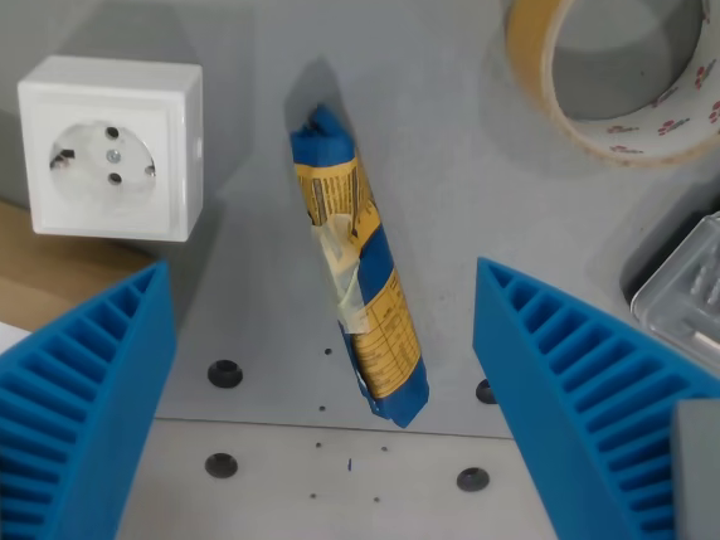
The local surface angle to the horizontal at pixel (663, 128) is 88 deg.
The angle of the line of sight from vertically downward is 27 deg.
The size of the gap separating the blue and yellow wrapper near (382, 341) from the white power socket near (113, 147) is 36 millimeters.
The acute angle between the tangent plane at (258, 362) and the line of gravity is 90 deg.
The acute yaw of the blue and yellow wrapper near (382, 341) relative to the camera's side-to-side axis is 74 deg.
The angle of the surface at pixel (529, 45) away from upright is 0 deg.
